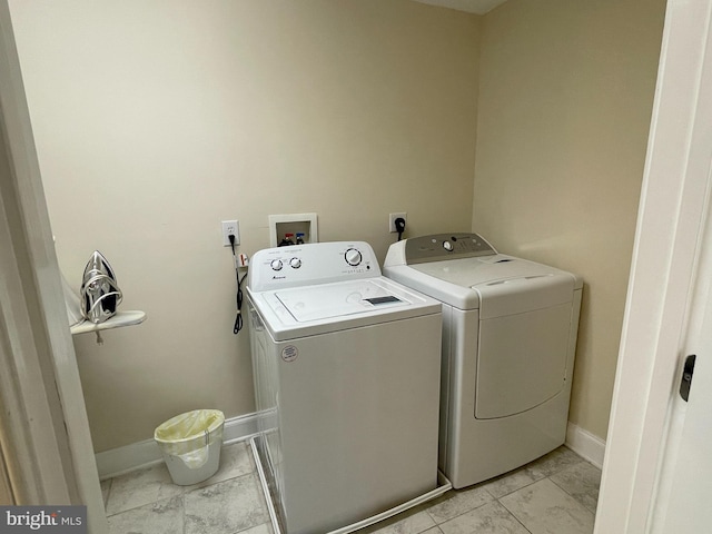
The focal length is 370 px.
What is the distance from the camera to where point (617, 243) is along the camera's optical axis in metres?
1.59

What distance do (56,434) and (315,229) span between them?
1540 millimetres

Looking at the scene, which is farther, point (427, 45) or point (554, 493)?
point (427, 45)

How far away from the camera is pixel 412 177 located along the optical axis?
2.16 meters

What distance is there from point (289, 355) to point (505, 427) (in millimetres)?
1062

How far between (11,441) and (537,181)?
2.09 meters

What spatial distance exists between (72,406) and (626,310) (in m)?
0.87

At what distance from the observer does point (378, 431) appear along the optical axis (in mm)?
1452

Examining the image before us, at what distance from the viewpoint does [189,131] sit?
167 cm

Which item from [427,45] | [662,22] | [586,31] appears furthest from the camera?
[427,45]

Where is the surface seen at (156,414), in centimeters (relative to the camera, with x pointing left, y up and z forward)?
(97, -72, 182)

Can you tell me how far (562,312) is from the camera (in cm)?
168

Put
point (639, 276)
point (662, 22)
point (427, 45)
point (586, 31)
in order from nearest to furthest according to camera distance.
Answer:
point (639, 276), point (662, 22), point (586, 31), point (427, 45)

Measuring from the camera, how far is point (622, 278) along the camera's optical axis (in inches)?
62.8

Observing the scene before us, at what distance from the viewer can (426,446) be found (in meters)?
1.57

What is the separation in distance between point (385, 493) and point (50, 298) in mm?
1461

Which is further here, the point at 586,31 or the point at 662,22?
the point at 586,31

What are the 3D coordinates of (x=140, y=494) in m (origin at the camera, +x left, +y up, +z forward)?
(0.96, -1.02, 1.68)

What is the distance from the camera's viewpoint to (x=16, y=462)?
1.47ft

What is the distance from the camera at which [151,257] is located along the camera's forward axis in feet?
5.57

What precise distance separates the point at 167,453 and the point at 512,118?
93.0 inches

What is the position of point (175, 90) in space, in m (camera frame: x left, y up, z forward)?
(0.78, 0.76, 1.61)
